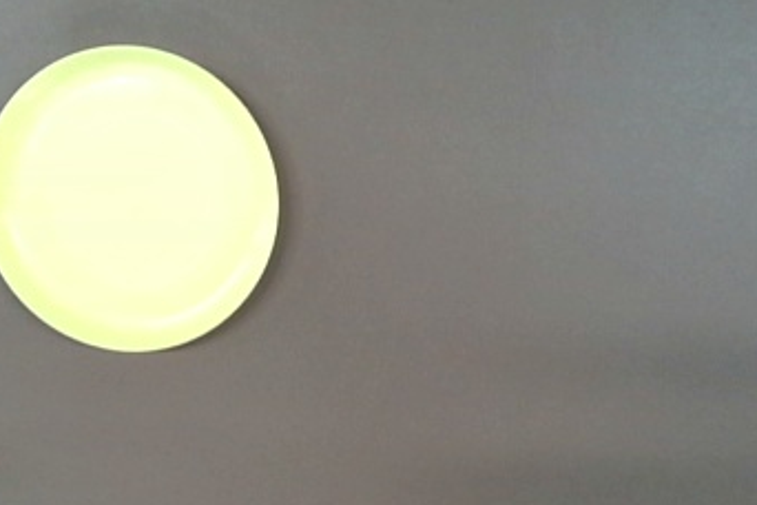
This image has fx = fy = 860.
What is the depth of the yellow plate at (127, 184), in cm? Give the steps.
Physical size ≈ 18.4 cm
Opposite edges: (20, 90), (236, 306)
Apparent size = √((236 − 20)² + (306 − 90)²) = 305 px
Distance = focal length × physical size / apparent size = 860 × 18.4 / 305 = 51.9 cm
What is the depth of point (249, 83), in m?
0.522
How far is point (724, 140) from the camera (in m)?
0.519
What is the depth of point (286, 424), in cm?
57.3
